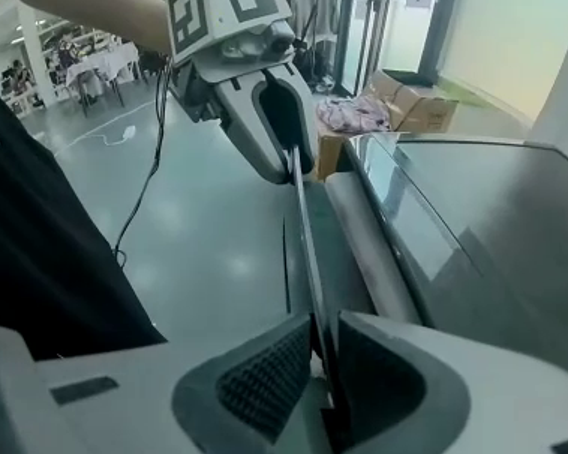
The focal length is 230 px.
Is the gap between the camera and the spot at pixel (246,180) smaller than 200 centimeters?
yes
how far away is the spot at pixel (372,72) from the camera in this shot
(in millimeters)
1760 millimeters
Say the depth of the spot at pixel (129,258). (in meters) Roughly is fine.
1.17 meters
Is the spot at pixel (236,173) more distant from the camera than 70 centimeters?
yes
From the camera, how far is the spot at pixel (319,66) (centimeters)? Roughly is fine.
242 centimeters
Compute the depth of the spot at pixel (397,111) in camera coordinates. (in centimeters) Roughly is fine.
92 centimeters
